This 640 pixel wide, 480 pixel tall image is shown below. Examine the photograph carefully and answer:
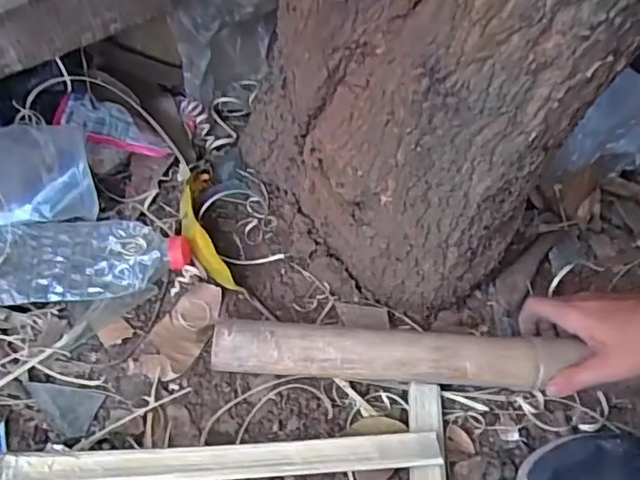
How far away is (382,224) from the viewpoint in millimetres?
479

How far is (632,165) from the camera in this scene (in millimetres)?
668

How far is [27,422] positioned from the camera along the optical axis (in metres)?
0.46

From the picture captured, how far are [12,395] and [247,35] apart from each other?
44.4 centimetres

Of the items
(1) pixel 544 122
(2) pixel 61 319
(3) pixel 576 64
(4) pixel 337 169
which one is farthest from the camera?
(2) pixel 61 319

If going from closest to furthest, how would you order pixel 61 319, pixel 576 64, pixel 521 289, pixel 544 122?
1. pixel 576 64
2. pixel 544 122
3. pixel 61 319
4. pixel 521 289

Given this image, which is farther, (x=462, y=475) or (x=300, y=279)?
(x=300, y=279)

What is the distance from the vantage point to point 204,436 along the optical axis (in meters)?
0.47

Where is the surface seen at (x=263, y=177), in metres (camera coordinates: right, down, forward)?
(-0.060, -0.065, 0.608)

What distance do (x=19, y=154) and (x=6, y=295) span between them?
0.474ft

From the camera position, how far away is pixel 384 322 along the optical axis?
533 millimetres

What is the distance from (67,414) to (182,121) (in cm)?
33.2

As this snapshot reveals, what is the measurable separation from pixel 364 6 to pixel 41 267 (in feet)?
1.21

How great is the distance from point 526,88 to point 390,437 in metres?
0.28

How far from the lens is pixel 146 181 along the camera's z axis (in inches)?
24.28

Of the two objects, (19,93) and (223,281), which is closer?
(223,281)

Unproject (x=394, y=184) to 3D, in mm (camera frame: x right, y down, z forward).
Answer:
(56, -42, 439)

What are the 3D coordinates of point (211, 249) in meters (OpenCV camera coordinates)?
(-0.101, 0.009, 0.527)

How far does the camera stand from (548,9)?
12.43 inches

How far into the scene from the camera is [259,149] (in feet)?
1.97

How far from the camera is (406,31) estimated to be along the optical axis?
1.281 ft

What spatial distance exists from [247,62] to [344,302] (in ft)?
1.08

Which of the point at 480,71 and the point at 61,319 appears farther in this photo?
the point at 61,319
